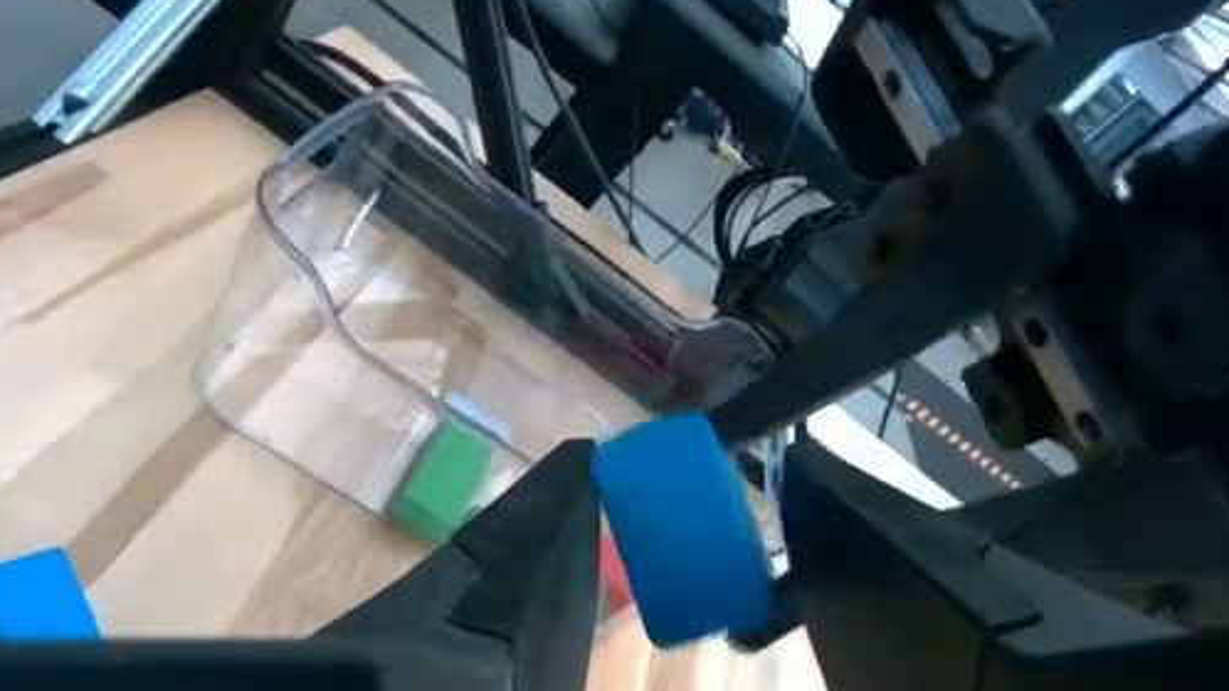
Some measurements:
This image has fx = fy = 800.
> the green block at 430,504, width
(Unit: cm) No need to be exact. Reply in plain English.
Width-wise, the green block at 430,504 comes in at 3 centimeters.
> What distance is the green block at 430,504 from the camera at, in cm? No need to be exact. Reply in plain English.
The distance between the lens and the green block at 430,504 is 35 centimeters.
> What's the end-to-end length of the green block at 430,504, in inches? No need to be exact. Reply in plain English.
The longest visible dimension of the green block at 430,504 is 2 inches.
